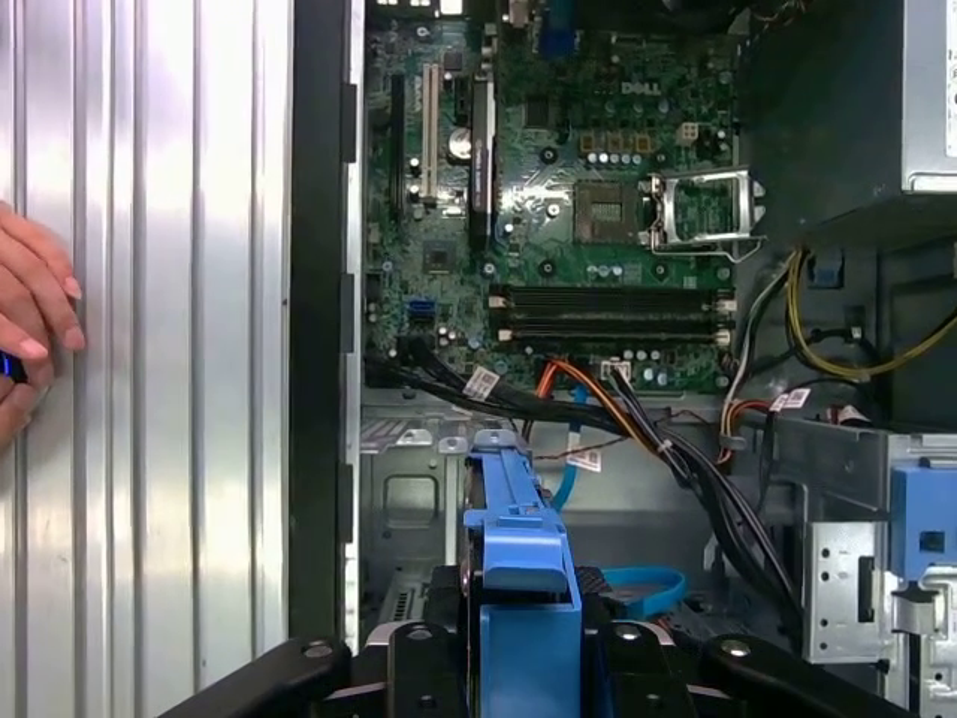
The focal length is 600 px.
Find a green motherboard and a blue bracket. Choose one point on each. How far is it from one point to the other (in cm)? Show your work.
Green motherboard: at (519, 283), depth ≈ 39.2 cm
Blue bracket: at (530, 669), depth ≈ 11.8 cm
Difference in the image plane ≈ 11.6 cm
Depth difference = 39.2 - 11.8 = 27.4 cm
Distance = √(difference in the image plane² + depth difference²) = √(11.6² + 27.4²) = 29.8 cm
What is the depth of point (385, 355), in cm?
37.7
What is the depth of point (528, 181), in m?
0.393
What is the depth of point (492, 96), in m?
0.322
